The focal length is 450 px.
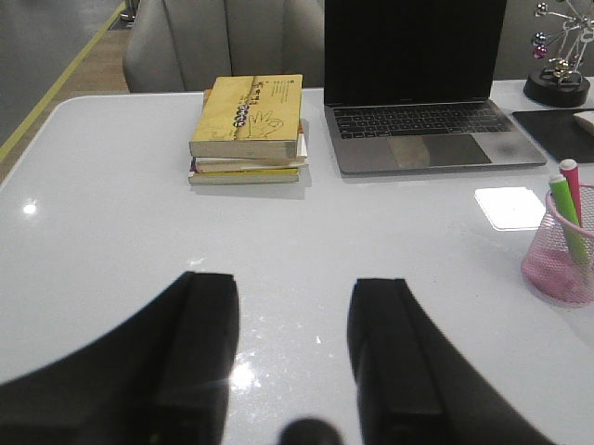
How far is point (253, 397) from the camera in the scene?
39.8 centimetres

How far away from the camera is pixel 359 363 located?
0.312 feet

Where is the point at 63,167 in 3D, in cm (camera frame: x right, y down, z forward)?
(-34.3, -5.1, 67.2)

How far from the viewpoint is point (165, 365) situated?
0.08 m

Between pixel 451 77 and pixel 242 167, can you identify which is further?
pixel 451 77

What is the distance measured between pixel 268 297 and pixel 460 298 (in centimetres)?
20.2

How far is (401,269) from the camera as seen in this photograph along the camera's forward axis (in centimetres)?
51.4

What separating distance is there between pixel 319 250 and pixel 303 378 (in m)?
0.16

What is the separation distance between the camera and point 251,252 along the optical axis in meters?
0.53

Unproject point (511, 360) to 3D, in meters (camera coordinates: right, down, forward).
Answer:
(0.198, 0.147, 0.425)

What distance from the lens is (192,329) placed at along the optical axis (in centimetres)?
9.2

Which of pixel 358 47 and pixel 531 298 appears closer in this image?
pixel 531 298

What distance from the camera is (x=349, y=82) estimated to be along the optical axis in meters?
0.79

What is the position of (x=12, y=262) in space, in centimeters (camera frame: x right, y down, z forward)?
(-32.4, 6.9, 52.2)

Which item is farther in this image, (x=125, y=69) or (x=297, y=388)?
(x=125, y=69)

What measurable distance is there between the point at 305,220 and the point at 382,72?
1.143 ft

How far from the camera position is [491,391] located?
0.08 m

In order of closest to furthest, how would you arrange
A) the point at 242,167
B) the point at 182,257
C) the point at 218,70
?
the point at 182,257 → the point at 242,167 → the point at 218,70

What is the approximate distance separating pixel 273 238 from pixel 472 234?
0.799ft

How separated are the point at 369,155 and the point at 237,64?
0.58 meters

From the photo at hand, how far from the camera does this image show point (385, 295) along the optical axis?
0.11 m

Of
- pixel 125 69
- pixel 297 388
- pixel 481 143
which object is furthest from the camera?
pixel 125 69

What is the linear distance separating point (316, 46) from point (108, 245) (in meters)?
0.70
